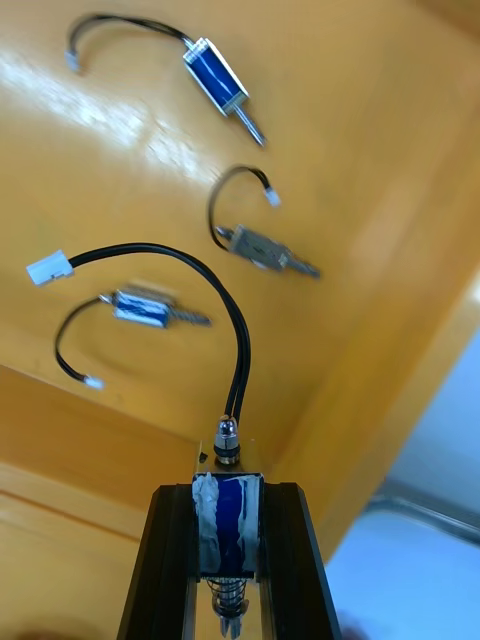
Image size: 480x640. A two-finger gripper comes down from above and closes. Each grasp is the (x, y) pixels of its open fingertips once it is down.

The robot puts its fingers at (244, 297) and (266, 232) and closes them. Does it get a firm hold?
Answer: No

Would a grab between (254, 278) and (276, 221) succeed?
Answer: Yes

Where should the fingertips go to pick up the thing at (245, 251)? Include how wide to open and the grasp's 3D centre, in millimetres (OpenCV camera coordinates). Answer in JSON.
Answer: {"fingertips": [[262, 284], [289, 224]], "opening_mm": 36, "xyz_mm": [25, -31, 217]}

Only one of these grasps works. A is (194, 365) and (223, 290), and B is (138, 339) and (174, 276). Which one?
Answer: B

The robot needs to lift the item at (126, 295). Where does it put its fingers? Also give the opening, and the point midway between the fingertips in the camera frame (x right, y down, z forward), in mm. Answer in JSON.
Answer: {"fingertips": [[150, 339], [165, 277]], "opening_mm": 37, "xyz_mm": [-41, -1, 223]}

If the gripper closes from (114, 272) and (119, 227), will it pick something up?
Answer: Yes

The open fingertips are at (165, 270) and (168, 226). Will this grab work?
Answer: Yes

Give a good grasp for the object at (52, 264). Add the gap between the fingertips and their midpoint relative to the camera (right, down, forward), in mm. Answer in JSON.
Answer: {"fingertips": [[139, 273], [146, 220]], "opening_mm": 29, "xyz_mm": [-48, -34, 214]}

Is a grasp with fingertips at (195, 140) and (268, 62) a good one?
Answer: Yes

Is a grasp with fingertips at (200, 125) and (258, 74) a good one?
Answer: Yes

